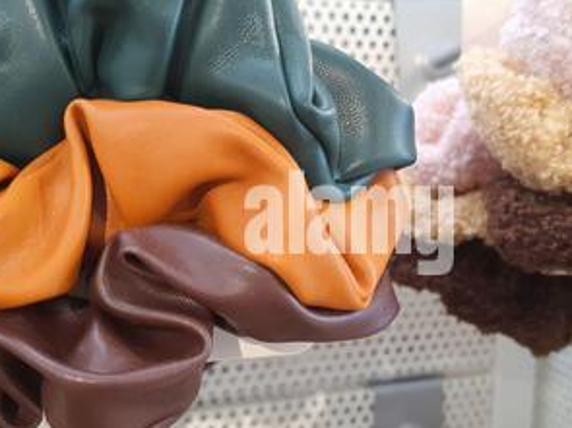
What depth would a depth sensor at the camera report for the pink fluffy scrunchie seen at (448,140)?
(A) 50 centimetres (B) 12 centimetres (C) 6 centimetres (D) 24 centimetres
(D)
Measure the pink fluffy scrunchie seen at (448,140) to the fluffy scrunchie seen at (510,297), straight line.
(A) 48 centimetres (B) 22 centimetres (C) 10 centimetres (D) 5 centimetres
(D)
